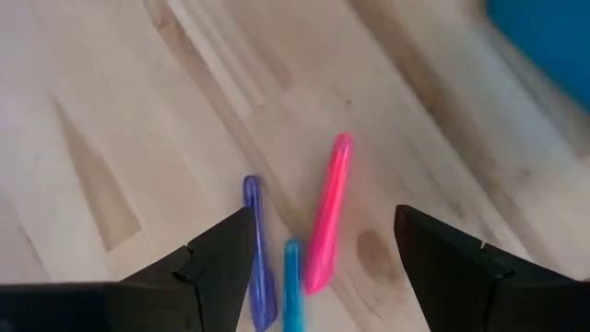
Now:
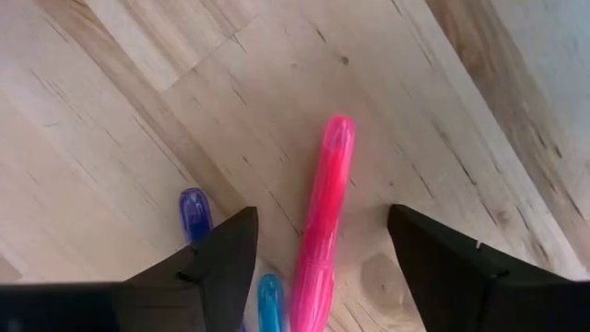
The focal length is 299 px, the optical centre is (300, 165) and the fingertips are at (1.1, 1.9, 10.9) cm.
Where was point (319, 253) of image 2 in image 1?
[326, 234]
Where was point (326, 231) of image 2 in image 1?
[332, 216]
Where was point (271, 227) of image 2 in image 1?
[298, 203]
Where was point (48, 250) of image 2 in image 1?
[160, 212]
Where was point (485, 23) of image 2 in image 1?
[435, 83]
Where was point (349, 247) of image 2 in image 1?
[348, 224]
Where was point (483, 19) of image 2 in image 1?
[433, 81]
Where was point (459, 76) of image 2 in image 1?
[421, 111]
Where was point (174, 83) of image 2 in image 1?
[250, 113]
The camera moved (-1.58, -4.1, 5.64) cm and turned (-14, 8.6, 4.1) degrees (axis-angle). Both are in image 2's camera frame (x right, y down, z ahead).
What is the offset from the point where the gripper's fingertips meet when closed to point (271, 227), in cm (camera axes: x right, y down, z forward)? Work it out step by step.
In image 1: (298, 203)
Lens distortion: small
Corrected for the turn = (298, 203) rotated by (14, -8.6, -4.1) degrees = (253, 131)
Parallax in y = 131 - 227 = -96 px
Pixels from centre = 131 - 165 = -34 px
Depth = (focal length * move down - pixels from centre * move ahead) / parallax = (299 * (-4.1) - (-34) * 5.64) / (-96) = (-1225.9 - (-191.76)) / (-96) = -1034.14 / (-96) = 10.8 cm
Right of the camera = (x - centre x) * depth / focal length = (271 - 300) * 10.8 / 299 = -1.0 cm
Down from the camera = (y - centre y) * depth / focal length = (227 - 165) * 10.8 / 299 = 2.2 cm
From the fingertips = (right, down, depth) - fingertips = (-1.0, 2.2, 10.8) - (1.1, 1.9, 10.9) = (-2.1, 0.3, -0.1) cm
Between the fingers? maybe
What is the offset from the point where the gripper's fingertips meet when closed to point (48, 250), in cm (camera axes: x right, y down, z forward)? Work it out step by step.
In image 1: (160, 212)
Lens distortion: small
Corrected for the turn = (160, 212) rotated by (14, -8.6, -4.1) degrees = (104, 152)
Parallax in y = 152 - 250 = -98 px
Pixels from centre = 152 - 165 = -13 px
Depth = (focal length * move down - pixels from centre * move ahead) / parallax = (299 * (-4.1) - (-13) * 5.64) / (-98) = (-1225.9 - (-73.32)) / (-98) = -1152.58 / (-98) = 11.8 cm
Right of the camera ~ -10.1 cm
Down from the camera ~ 3.4 cm
From the fingertips = (right, down, depth) - fingertips = (-10.1, 3.4, 11.8) - (1.1, 1.9, 10.9) = (-11.2, 1.5, 0.9) cm
Between the fingers? no
